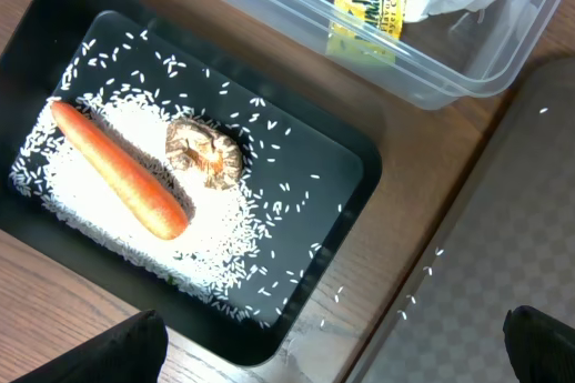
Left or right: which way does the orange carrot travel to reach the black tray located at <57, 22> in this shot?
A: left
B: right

A

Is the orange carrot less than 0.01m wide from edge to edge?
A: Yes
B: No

B

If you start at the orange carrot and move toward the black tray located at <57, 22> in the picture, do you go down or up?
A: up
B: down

A

